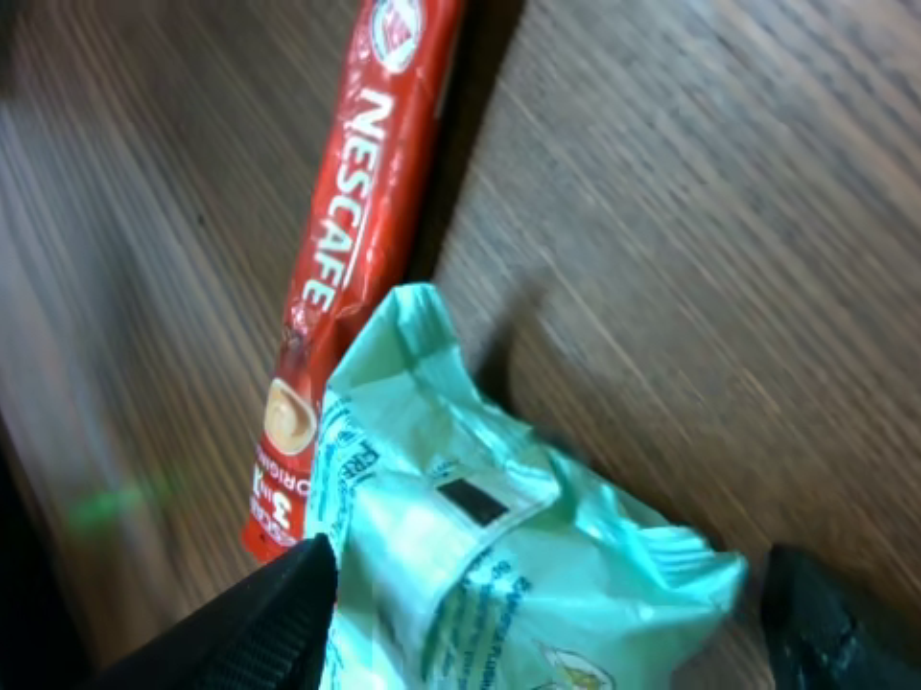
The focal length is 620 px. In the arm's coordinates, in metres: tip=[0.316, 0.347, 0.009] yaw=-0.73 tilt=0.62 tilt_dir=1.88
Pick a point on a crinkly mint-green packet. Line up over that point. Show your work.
Crinkly mint-green packet: at (517, 556)
Spot straight below the gripper: (549, 570)
Error right in the image ≈ 0.001 m
Error up in the image ≈ 0.006 m
Image right, in the arm's axes = (cos(yaw), sin(yaw)) = (cos(-0.73), sin(-0.73)) = (0.745, -0.667)
Image up, in the arm's axes = (-sin(yaw), cos(yaw)) = (0.667, 0.745)
Move = error right · image right + error up · image up = 0.001 · (0.745, -0.667) + 0.006 · (0.667, 0.745) = (0.005, 0.004) m
Goal = tip + move = (0.316, 0.347) + (0.005, 0.004) = (0.321, 0.351) m
Distance to move = √(0.005² + 0.004²) = 0.006 m
Already lined up (within 0.02 m)? 0.006 < 0.02, so yes
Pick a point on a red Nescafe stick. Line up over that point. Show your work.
Red Nescafe stick: at (357, 250)
Spot straight below the gripper: (549, 570)
Error right in the image ≈ -0.053 m
Error up in the image ≈ 0.048 m
Image right, in the arm's axes = (cos(yaw), sin(yaw)) = (cos(-0.73), sin(-0.73)) = (0.745, -0.667)
Image up, in the arm's axes = (-sin(yaw), cos(yaw)) = (0.667, 0.745)
Move = error right · image right + error up · image up = -0.053 · (0.745, -0.667) + 0.048 · (0.667, 0.745) = (-0.007, 0.071) m
Goal = tip + move = (0.316, 0.347) + (-0.007, 0.071) = (0.309, 0.418) m
Distance to move = √((-0.007)² + 0.071²) = 0.071 m
Already lined up (within 0.02 m)? 0.071 ≥ 0.02, so no
